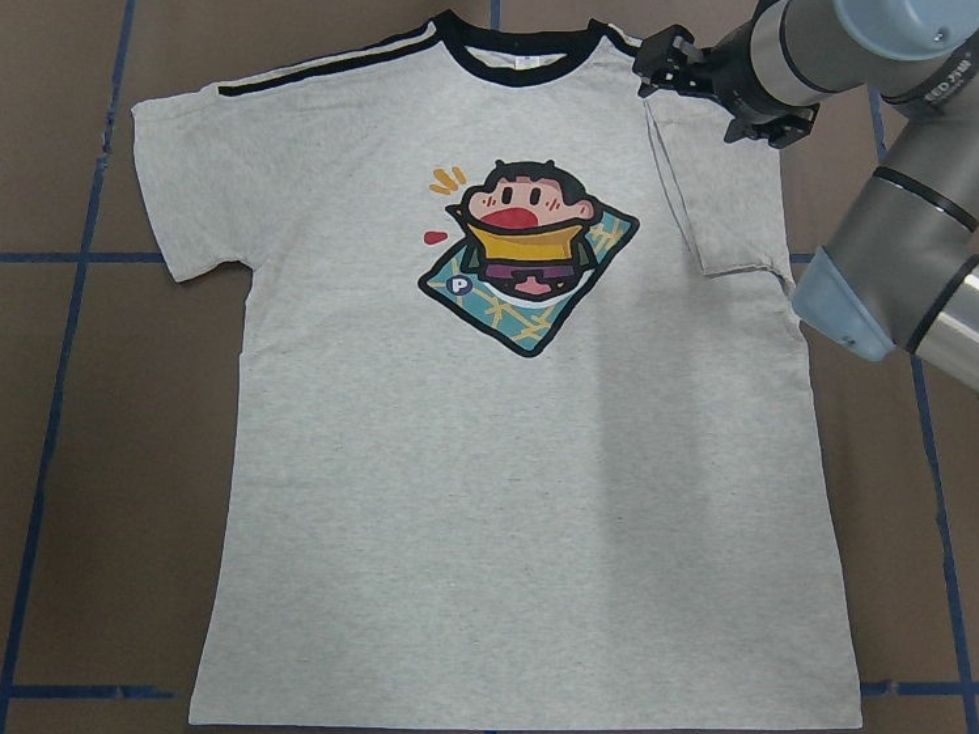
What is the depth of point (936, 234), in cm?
57.7
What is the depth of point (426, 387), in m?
0.850
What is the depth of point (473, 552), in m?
0.794
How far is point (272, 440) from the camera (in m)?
0.830
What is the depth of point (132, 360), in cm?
85.7
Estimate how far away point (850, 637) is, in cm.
77.3
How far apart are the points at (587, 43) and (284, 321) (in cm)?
43.8
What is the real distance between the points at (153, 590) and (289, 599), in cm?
11.9
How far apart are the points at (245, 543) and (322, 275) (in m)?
0.265
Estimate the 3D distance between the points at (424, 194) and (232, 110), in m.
0.222
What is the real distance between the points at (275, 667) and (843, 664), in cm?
47.2
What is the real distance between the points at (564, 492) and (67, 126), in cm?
63.4
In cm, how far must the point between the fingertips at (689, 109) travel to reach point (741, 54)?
16.4
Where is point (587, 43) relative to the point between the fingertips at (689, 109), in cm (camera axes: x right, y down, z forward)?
-8.0, -11.4, 15.6
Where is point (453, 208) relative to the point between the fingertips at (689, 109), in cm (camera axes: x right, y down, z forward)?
-21.8, 7.5, 8.7
